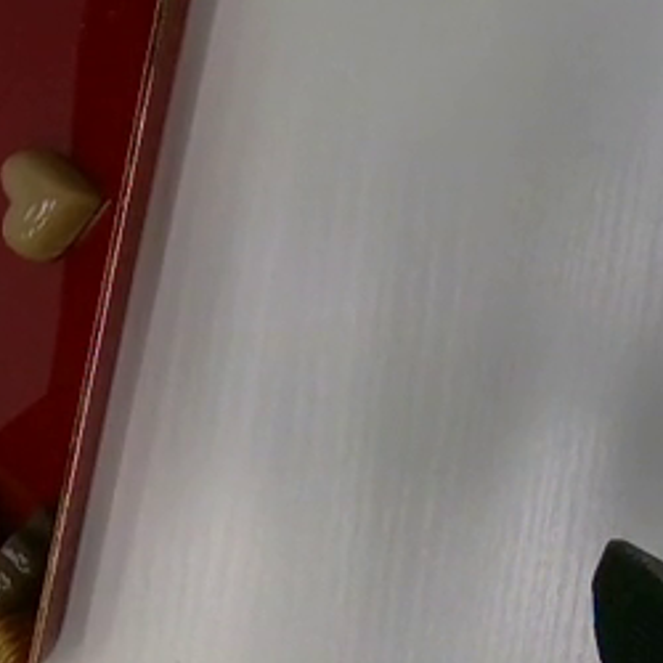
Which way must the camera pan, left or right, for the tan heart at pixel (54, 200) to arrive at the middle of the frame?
left
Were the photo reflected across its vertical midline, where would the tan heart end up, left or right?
right
